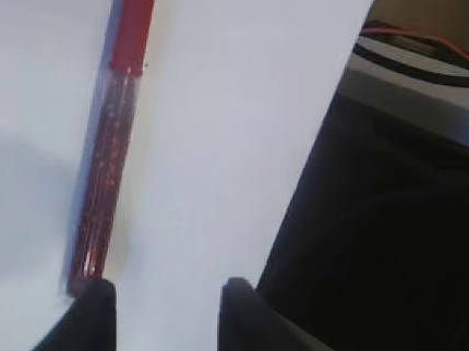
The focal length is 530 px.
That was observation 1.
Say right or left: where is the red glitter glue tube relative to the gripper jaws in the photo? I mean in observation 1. left
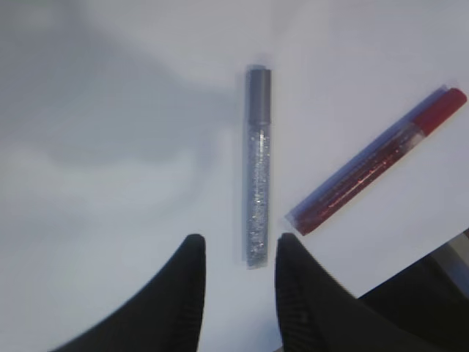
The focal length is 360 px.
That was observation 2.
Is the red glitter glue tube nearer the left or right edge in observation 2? right
